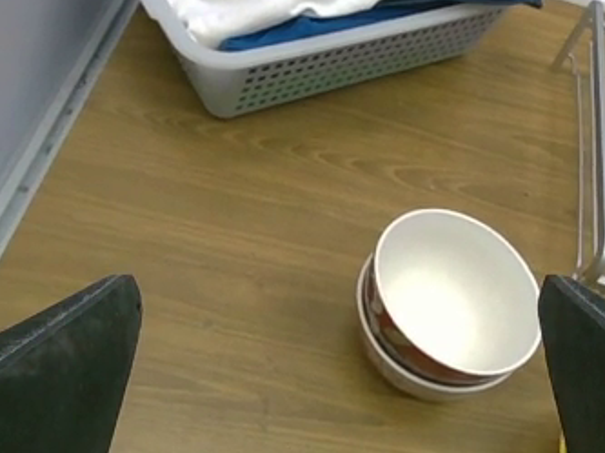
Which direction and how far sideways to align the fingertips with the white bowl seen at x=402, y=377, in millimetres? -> 27 to the right
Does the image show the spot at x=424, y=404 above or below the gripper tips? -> below
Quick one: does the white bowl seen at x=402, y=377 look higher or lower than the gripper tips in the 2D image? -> lower
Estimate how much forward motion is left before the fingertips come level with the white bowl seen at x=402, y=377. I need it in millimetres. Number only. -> 113
